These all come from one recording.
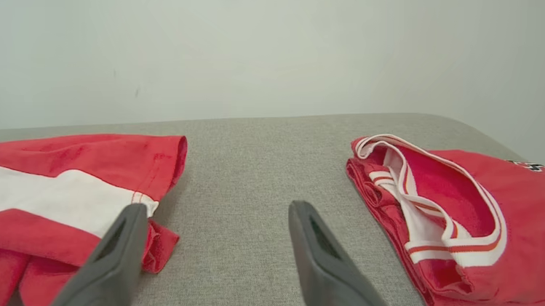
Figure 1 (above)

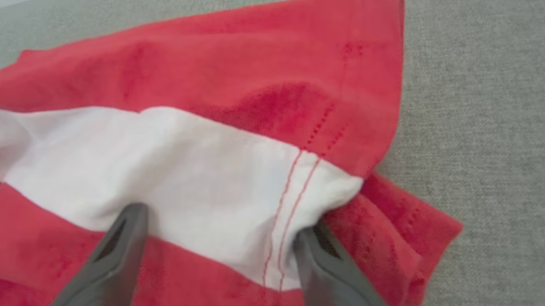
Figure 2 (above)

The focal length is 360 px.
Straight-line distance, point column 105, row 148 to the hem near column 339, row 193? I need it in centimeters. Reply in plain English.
Straight line: 7.7 centimeters.
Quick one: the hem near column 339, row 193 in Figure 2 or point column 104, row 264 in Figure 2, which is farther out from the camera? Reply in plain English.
The hem near column 339, row 193 in Figure 2 is the farther one.
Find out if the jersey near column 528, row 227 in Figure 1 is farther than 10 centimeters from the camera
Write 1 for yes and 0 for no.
1
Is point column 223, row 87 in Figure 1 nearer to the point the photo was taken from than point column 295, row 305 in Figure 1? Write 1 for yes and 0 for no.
0
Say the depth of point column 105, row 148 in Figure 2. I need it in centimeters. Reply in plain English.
11.5 centimeters from the camera.
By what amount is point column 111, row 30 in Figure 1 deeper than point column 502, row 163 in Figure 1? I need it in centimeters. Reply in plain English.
It's 27.4 centimeters deeper.
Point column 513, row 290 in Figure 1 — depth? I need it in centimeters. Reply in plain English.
Its depth is about 20.5 centimeters.
